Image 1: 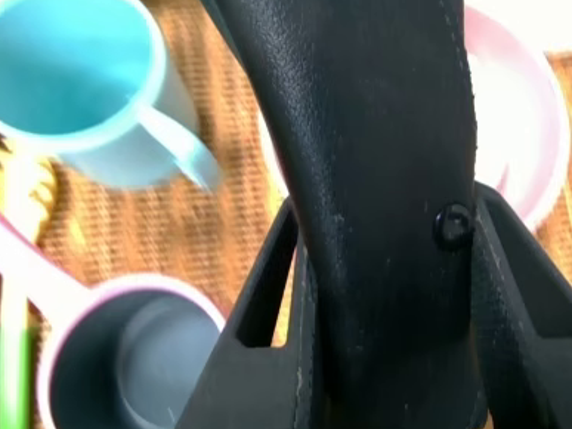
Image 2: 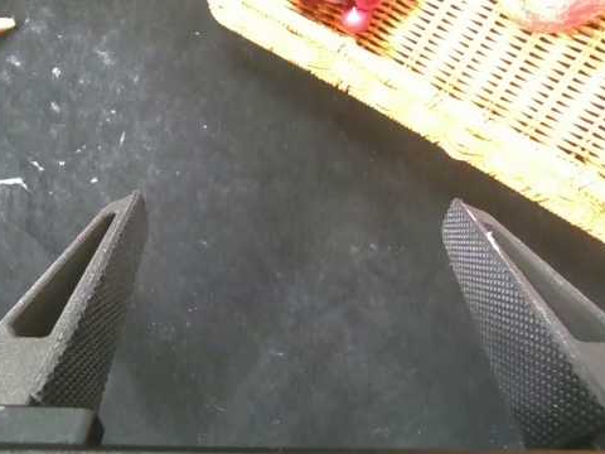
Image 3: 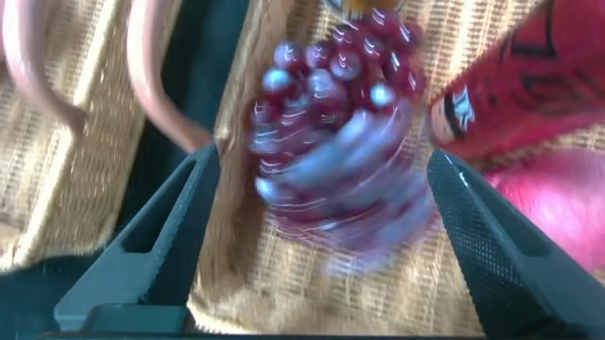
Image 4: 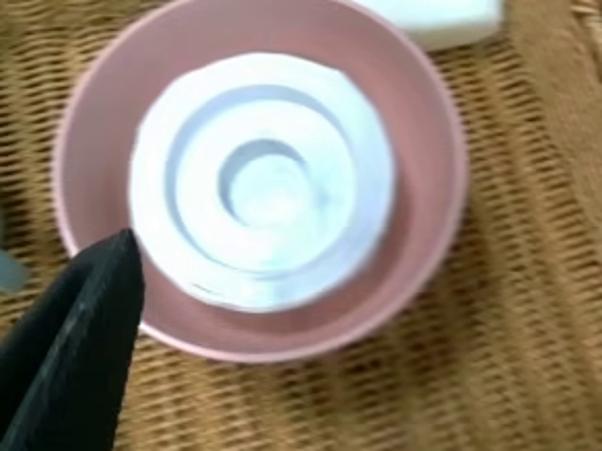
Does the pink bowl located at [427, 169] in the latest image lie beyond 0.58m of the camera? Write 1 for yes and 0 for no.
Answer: 0
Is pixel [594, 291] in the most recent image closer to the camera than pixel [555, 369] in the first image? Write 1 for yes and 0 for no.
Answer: 0
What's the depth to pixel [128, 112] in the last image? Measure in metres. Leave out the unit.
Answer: 0.271
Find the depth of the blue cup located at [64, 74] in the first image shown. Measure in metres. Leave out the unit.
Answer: 0.265
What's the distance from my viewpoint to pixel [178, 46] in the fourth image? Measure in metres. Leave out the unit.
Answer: 0.273
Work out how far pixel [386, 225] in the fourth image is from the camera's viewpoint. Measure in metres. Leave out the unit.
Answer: 0.256
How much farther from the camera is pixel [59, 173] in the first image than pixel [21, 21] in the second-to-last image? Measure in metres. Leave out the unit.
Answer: 0.178
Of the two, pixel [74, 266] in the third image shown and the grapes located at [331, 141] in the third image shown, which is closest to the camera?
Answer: grapes located at [331, 141] in the third image shown
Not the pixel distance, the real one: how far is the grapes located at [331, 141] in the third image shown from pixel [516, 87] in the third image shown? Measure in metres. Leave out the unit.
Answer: 0.091
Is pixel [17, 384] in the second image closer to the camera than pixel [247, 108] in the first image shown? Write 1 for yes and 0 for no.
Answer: 1
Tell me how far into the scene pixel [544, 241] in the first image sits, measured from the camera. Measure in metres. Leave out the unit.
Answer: 0.283
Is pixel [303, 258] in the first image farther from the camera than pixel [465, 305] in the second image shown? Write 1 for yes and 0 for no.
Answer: 0
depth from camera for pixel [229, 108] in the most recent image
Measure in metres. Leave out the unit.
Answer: 0.278
